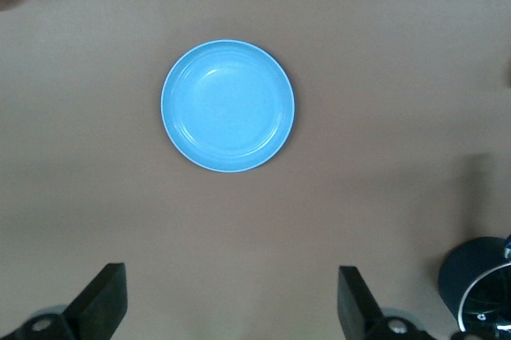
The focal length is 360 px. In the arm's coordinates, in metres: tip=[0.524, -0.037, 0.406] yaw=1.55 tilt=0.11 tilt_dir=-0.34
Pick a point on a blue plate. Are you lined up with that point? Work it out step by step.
Blue plate: at (226, 93)
Where the gripper would land: (258, 125)
Gap right in the image ≈ -0.048 m
Gap up in the image ≈ 0.050 m
Image right, in the arm's axes = (cos(yaw), sin(yaw)) = (cos(1.55), sin(1.55)) = (0.021, 1.000)
Image up, in the arm's axes = (-sin(yaw), cos(yaw)) = (-1.000, 0.021)
Move = gap right · image right + gap up · image up = -0.048 · (0.021, 1.000) + 0.050 · (-1.000, 0.021) = (-0.051, -0.047) m
Target = tip + move = (0.524, -0.037) + (-0.051, -0.047) = (0.473, -0.084) m
Length of the move = √((-0.051)² + (-0.047)²) = 0.069 m
Lined up (within 0.02 m)? 0.069 ≥ 0.02, so no
